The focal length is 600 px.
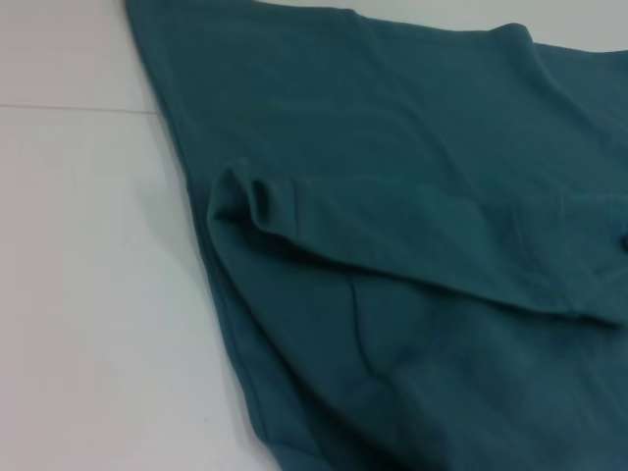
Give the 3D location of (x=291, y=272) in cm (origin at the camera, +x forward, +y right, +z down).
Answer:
(27.5, -0.7, 1.5)

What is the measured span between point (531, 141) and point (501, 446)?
0.271m

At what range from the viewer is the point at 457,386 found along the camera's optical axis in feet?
0.844

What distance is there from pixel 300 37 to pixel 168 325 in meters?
0.284

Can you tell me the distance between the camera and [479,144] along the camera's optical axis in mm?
418

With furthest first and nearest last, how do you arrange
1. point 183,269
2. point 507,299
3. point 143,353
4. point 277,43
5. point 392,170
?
point 277,43 > point 392,170 > point 507,299 > point 183,269 > point 143,353

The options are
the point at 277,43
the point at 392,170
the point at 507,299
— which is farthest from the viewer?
the point at 277,43

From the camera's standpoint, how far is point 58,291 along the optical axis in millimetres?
232

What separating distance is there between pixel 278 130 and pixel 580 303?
19.4 centimetres

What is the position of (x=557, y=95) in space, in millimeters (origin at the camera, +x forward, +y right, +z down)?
(524, 217, -125)

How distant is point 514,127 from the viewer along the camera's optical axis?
0.454 meters

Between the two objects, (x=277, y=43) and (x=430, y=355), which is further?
(x=277, y=43)

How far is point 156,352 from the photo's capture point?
22.8 centimetres

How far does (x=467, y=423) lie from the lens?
0.804 ft

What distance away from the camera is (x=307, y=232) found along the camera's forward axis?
29.7 centimetres

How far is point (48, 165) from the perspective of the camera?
10.94 inches

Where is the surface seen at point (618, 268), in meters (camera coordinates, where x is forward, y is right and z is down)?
(0.361, 0.186, 0.017)

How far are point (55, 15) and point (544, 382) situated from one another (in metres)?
0.344

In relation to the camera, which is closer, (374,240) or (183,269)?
(183,269)

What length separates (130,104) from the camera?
1.081 feet

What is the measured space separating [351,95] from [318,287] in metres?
0.187

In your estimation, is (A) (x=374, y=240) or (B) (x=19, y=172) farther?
(A) (x=374, y=240)

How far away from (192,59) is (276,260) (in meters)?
0.170
